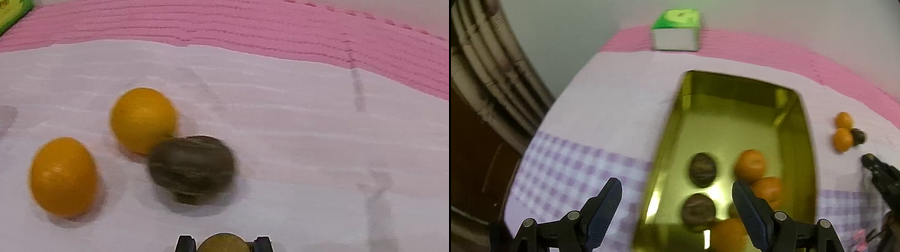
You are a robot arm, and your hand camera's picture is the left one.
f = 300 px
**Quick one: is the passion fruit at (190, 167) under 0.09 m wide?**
Yep.

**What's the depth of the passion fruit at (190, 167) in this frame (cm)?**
Around 12.3 cm.

